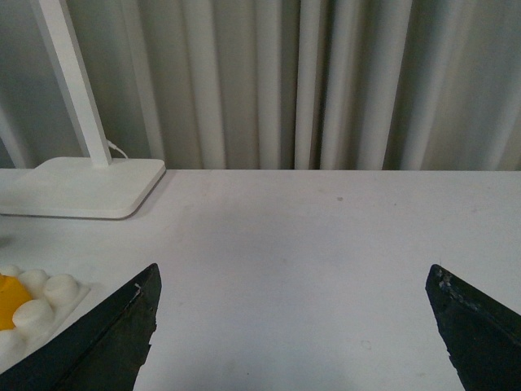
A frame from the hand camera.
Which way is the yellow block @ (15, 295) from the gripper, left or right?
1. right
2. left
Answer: 2. left
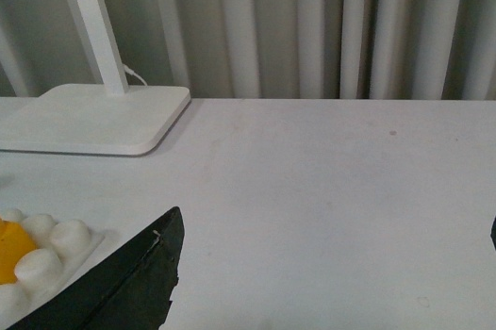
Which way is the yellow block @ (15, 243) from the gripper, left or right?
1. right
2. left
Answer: 2. left
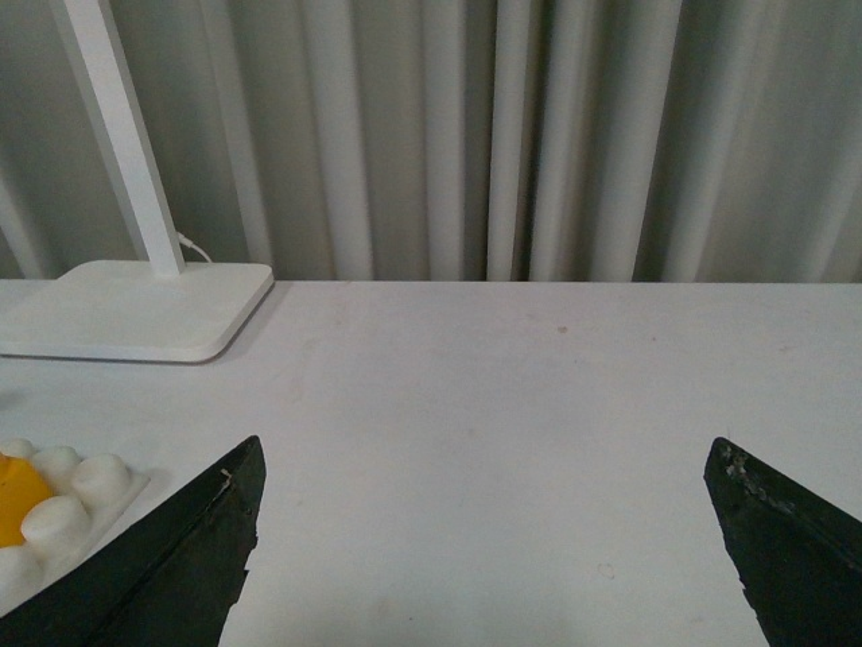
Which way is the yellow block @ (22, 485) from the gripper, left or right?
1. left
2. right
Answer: 1. left
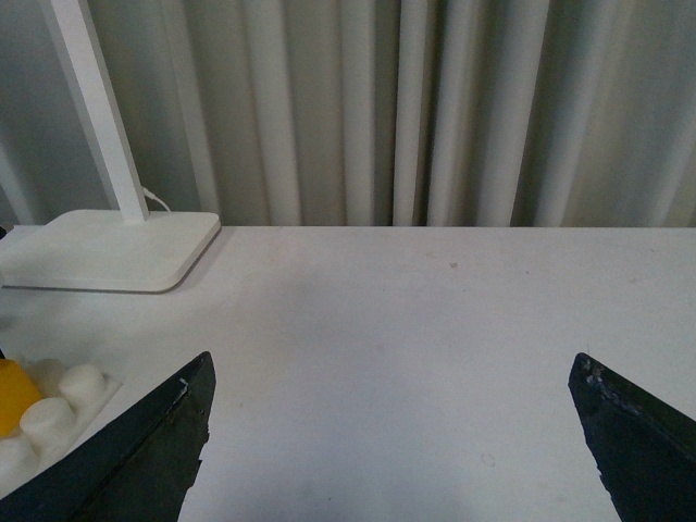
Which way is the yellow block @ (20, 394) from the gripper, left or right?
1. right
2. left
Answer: 2. left
